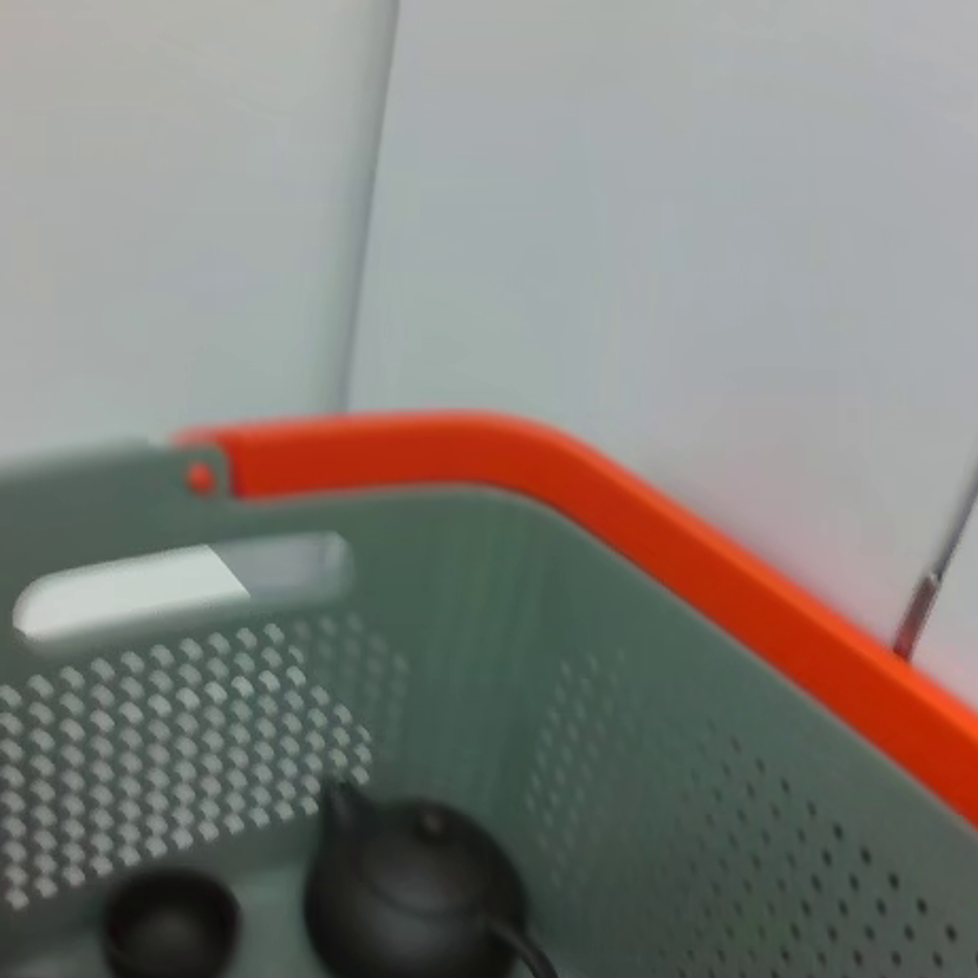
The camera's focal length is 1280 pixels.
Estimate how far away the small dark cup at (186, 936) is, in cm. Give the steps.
Actual span ≈ 4.5 cm
Edges: (105, 936), (236, 936)
Span in the image = 236 − 105 = 131 px
Distance from the camera = focal length × actual span / span in the image = 1280 × 4.5 / 131 = 44.0 cm
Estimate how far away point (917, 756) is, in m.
0.348
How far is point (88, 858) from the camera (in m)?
0.445
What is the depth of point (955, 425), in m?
0.347
